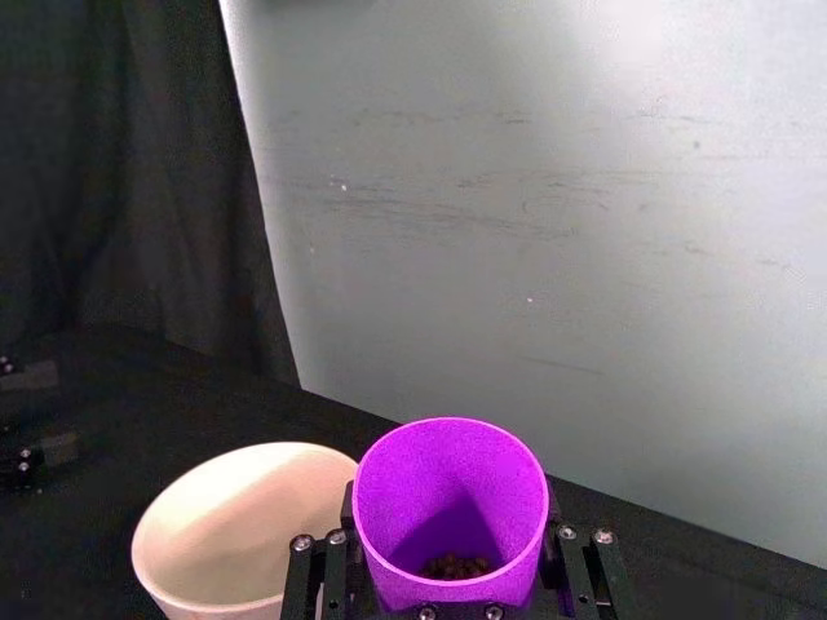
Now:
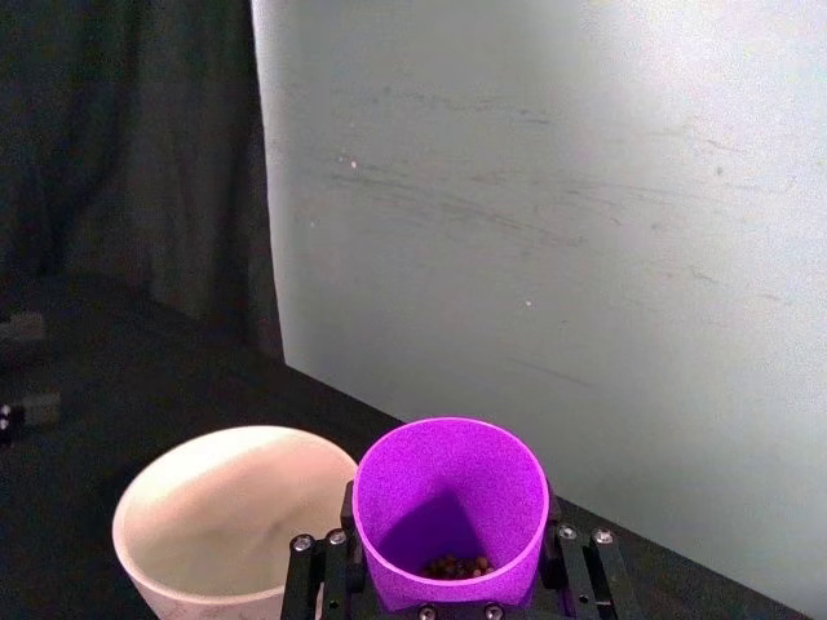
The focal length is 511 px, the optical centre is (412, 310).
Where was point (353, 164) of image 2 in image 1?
[343, 187]
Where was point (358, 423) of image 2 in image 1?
[373, 435]
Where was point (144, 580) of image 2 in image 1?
[164, 597]
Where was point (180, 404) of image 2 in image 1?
[196, 435]
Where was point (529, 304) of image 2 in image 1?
[530, 300]
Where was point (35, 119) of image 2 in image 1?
[38, 183]
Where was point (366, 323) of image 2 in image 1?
[375, 340]
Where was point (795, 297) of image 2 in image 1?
[791, 259]
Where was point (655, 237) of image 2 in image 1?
[644, 217]
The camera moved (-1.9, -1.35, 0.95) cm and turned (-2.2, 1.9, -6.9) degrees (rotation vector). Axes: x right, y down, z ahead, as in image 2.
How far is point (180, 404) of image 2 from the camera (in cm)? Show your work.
In image 1: (196, 435)
Lens distortion: small
Without the rotation = (196, 435) rotated by (2.2, -1.9, 6.9) degrees = (165, 388)
Parallax in y = 388 - 404 = -16 px
Pixels from centre = 388 - 310 = 78 px
Depth = (focal length * move down - pixels from centre * move ahead) / parallax = (511 * (-1.35) - 78 * 0.95) / (-16) = (-689.85 - 74.1) / (-16) = -763.95 / (-16) = 47.7 cm
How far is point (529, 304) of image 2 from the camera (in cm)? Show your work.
In image 1: (530, 300)
Lens distortion: small
Without the rotation = (530, 300) rotated by (2.2, -1.9, 6.9) degrees = (514, 294)
Parallax in x = 514 - 529 = -15 px
Pixels from centre = 514 - 412 = 102 px
Depth = (focal length * move right - pixels from centre * move ahead) / parallax = (511 * (-1.9) - 102 * 0.95) / (-15) = (-970.9 - 96.9) / (-15) = -1067.8 / (-15) = 71.2 cm
